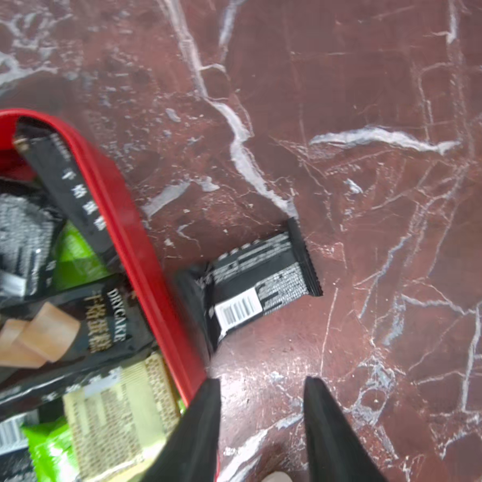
For the black cookie packet at (9, 215), what's the left/right correction for the gripper (millimetres)?

113 mm left

fingertips to the black cookie packet at (9, 215), forward component along the gripper's pointing direction only (millimetres)?

~48 mm

What vertical jog, in the gripper frame, puts the fingertips in line with the black cookie packet at (9, 215) (millimetres)?

42 mm up

